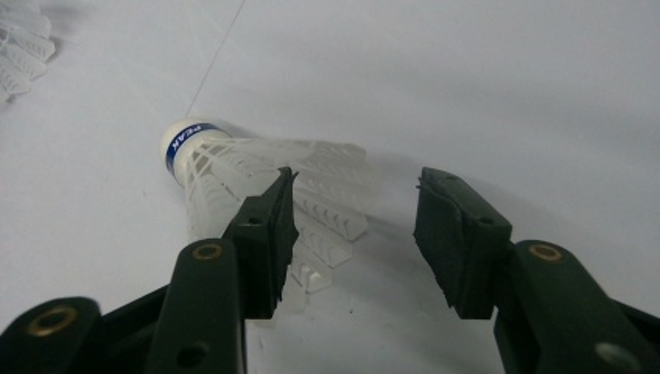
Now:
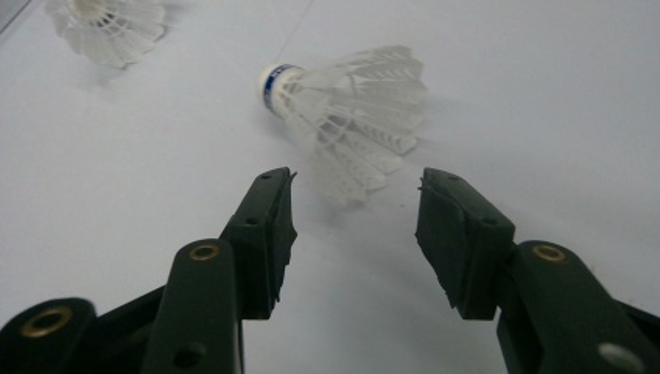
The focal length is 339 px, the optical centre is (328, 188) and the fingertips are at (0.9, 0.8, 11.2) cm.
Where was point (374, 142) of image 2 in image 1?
[316, 222]
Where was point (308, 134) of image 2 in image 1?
[221, 210]
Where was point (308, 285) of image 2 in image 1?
out of view
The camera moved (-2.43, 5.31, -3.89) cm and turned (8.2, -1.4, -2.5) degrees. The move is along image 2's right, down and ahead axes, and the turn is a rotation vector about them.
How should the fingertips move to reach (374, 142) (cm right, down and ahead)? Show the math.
Match in image 1: (316, 222)
Lens distortion: small
With the camera's turn undone = (316, 222) rotated by (-8.2, 1.4, 2.5) degrees = (322, 272)
Parallax in y = 272 - 142 = 130 px
Pixels from centre = 272 - 188 = 84 px
Depth = (focal length × move down - pixels from centre × move ahead) / parallax = (339 × 5.31 - 84 × (-3.89)) / 130 = (1800.09 - (-326.76)) / 130 = 2126.85 / 130 = 16.4 cm
Right of the camera = (x - centre x) × depth / focal length = (374 - 328) × 16.4 / 339 = 2.2 cm
Down from the camera = (y - centre y) × depth / focal length = (142 - 188) × 16.4 / 339 = -2.2 cm
From the fingertips = (right, down, depth) - fingertips = (2.2, -2.2, 16.4) - (0.9, 0.8, 11.2) = (1.3, -3.0, 5.2) cm
Would closing now pinch that exact spot? no
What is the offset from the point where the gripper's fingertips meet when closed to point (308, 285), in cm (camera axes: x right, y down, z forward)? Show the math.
Match in image 1: out of view, so can't triangulate
Depth ≈ 14.5 cm
Right of the camera = (x - centre x) × depth / focal length = (308 - 328) × 14.5 / 339 = -0.9 cm
Down from the camera = (y - centre y) × depth / focal length = (285 - 188) × 14.5 / 339 = 4.1 cm
From the fingertips = (right, down, depth) - fingertips = (-0.9, 4.1, 14.5) - (0.9, 0.8, 11.2) = (-1.8, 3.3, 3.3) cm
Would closing now pinch that exact spot? no
